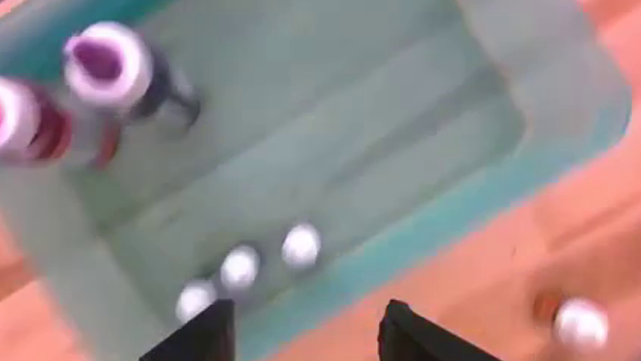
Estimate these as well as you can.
the white cap at (x=108, y=93) in-plane end effector correction	Left 6.9 cm; up 4.5 cm.
fingertip approach distance the white cap at (x=108, y=93)	9.1 cm.
L/R offset from the jaws to the teal tray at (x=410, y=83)	Right 6.4 cm.
the teal tray approach depth from the gripper tips	18.1 cm.
the teal tray vertical alignment error from the tool axis, hand camera	Up 4.5 cm.
